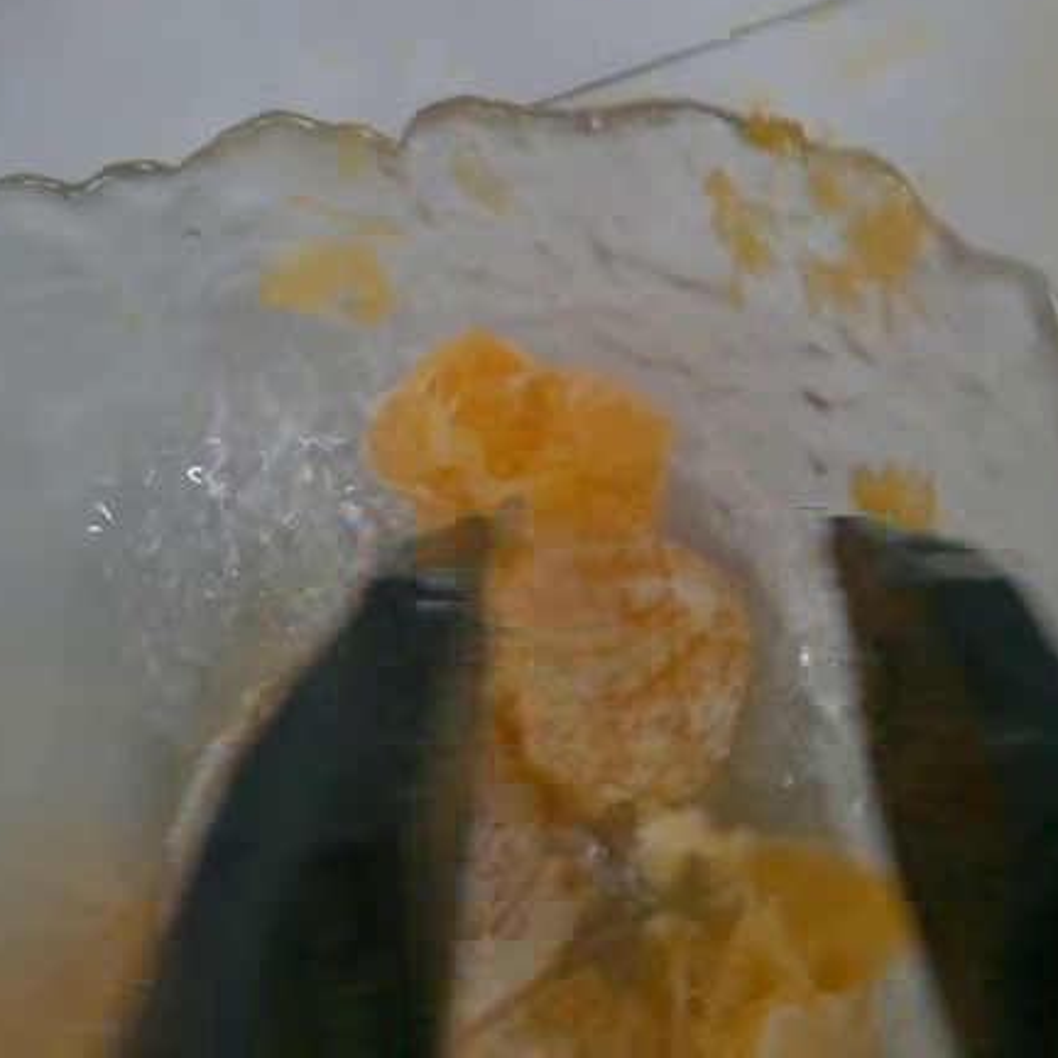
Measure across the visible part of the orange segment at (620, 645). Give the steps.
Actual size ≈ 3.7 cm
Edge pixels: (617, 542), (626, 801)
Size in pixels = √((626 - 617)² + (801 - 542)²) = 259 px
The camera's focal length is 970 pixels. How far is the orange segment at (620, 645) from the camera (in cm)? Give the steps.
Distance = focal length × actual size / size in pixels = 970 × 3.7 / 259 = 13.9 cm
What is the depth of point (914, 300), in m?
0.17
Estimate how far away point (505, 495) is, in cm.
14.8
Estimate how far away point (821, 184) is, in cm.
17.8
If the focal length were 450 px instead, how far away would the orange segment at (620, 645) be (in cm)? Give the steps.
Distance = focal length × actual size / size in pixels = 450 × 3.7 / 259 = 6.4 cm
